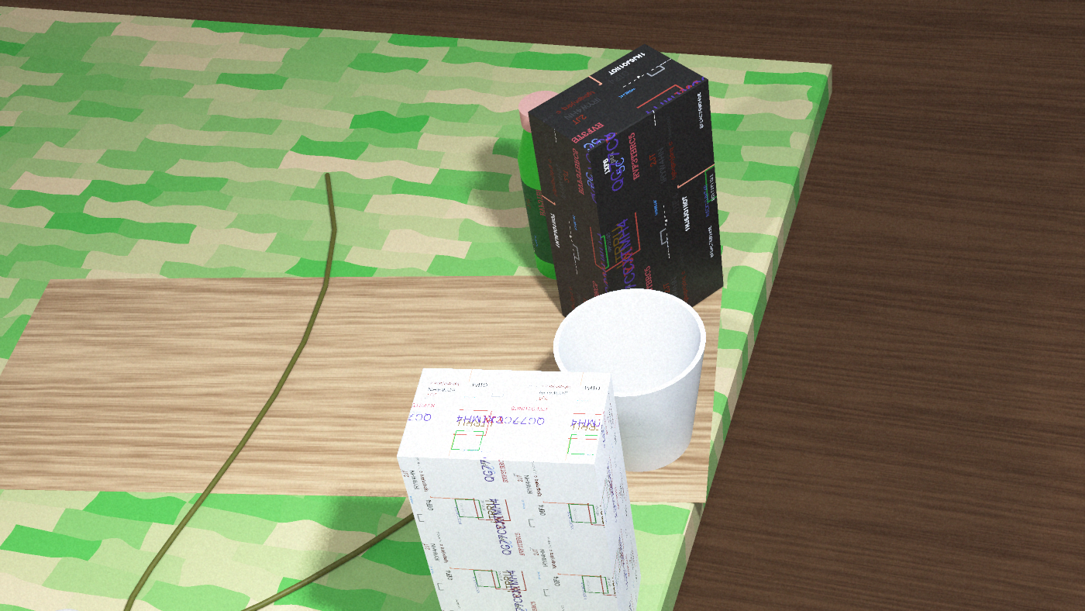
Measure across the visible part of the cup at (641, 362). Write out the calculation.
Physical size ~ 10.3 cm
Edge pixels: (598, 296), (690, 436)
Apparent size = sqrt((690 - 598)**2 + (436 - 296)**2) = 168 px
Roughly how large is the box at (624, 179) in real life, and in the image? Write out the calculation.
Physical size ~ 14.4 cm
Edge pixels: (615, 61), (633, 288)
Apparent size = sqrt((633 - 615)**2 + (288 - 61)**2) = 228 px
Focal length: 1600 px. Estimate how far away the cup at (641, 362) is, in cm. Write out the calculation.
Depth = focal length * physical size / apparent size = 1600 * 10.3 / 168 = 98.1 cm
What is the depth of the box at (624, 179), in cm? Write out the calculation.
Depth = focal length * physical size / apparent size = 1600 * 14.4 / 228 = 101.1 cm
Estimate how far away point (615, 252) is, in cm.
99.8
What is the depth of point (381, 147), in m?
1.26
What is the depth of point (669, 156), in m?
0.99
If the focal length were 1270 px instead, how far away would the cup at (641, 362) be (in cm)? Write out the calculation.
Depth = focal length * physical size / apparent size = 1270 * 10.3 / 168 = 77.9 cm
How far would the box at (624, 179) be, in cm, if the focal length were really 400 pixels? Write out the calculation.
Depth = focal length * physical size / apparent size = 400 * 14.4 / 228 = 25.3 cm
